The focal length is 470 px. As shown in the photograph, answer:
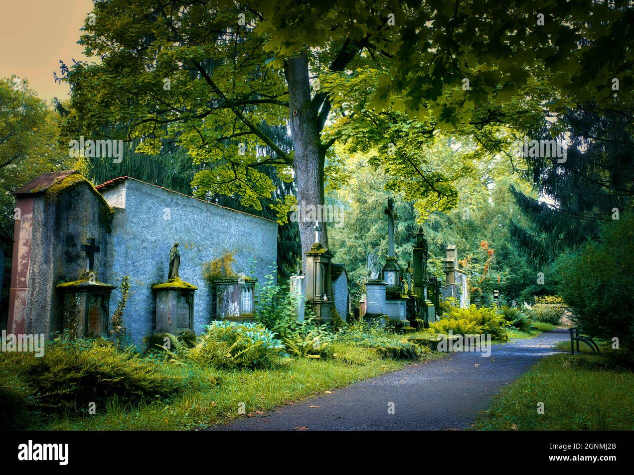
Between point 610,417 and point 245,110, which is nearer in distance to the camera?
point 610,417

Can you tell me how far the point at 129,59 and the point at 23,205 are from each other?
22.4 ft

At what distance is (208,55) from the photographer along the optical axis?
12313mm

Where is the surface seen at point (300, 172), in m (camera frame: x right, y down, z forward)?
(-0.48, -1.92, 13.82)

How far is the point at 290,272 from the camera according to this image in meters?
19.0

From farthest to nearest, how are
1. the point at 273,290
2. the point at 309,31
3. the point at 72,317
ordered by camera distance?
the point at 273,290 → the point at 72,317 → the point at 309,31

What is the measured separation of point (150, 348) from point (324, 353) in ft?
11.3

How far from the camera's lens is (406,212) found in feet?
105

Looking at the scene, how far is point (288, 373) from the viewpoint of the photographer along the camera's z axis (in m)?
7.65

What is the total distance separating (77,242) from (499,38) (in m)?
6.95

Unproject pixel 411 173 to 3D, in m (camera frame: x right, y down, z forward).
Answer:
(3.34, -2.27, 16.59)

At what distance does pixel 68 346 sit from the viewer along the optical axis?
6.32 metres

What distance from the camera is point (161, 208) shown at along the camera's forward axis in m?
10.1

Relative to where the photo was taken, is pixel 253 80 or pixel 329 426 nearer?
pixel 329 426

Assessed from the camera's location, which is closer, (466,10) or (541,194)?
(466,10)

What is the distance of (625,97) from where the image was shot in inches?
194

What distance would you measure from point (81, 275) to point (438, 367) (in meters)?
7.09

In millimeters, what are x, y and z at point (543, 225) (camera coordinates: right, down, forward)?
(8760, -452, 18219)

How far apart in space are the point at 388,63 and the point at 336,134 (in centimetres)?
238

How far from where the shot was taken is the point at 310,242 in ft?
43.7

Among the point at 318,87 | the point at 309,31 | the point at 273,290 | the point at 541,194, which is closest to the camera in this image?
the point at 309,31

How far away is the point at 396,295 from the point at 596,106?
8395mm

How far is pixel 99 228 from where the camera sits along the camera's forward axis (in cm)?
841
